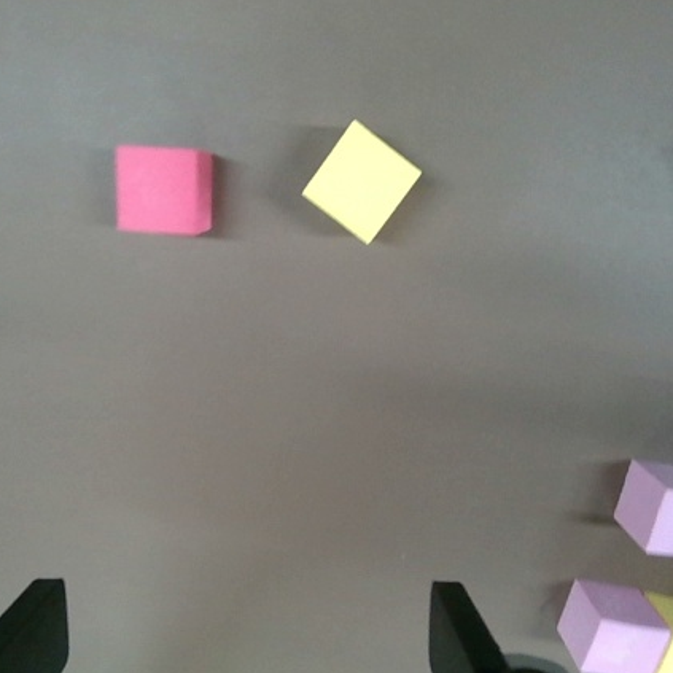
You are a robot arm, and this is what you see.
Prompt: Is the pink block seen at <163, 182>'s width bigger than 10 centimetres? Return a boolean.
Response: false

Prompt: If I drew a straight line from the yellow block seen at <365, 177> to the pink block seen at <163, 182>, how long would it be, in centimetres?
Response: 14.5 centimetres

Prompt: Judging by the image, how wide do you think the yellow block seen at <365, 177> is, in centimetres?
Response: 5.9 centimetres

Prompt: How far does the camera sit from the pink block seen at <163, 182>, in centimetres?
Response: 44.7 centimetres

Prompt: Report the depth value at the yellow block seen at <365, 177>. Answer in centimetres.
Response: 43.3 centimetres

